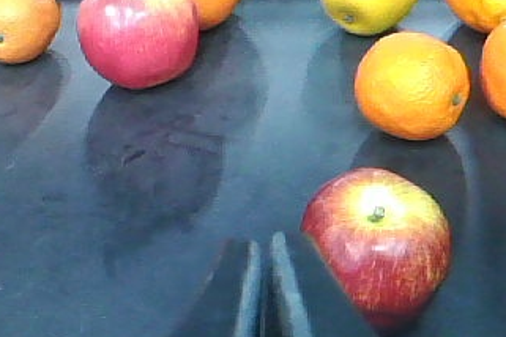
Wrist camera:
How far ahead of the fingertips is the apple, measured along the gripper's pointing direction? A rough figure will do. Reply in plain English. In the pointing direction, the distance still to close between the jaws and the apple is 20 cm.
Tell me which way, left or right, the TCP should go for the apple. Reply in plain English. To center on the apple, the arm must translate right.
